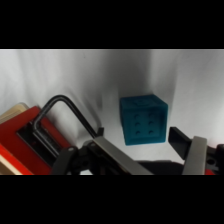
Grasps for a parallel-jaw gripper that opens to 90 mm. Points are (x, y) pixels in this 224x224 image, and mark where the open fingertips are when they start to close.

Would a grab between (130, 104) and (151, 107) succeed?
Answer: No

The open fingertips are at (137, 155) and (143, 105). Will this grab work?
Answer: No

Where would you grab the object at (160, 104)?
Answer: [[112, 121], [168, 116]]

